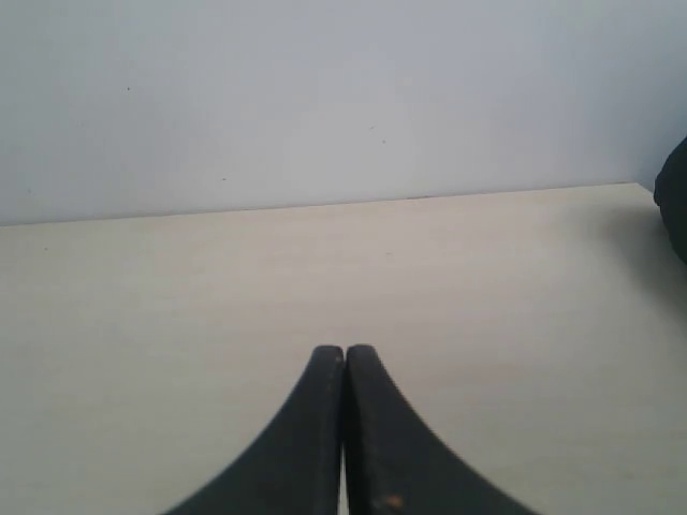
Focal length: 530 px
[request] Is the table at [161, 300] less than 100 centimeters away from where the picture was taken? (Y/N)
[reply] Y
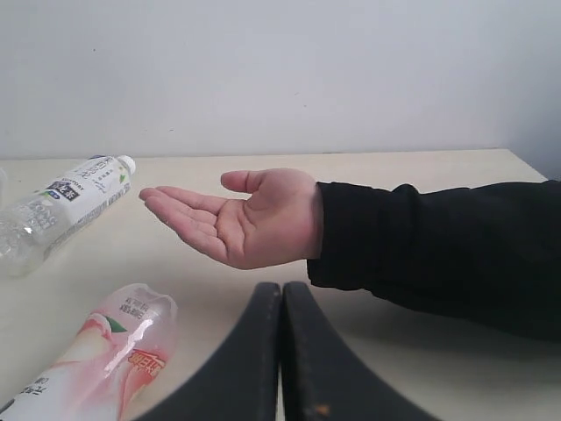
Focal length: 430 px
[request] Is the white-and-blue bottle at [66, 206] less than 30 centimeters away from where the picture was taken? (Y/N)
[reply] N
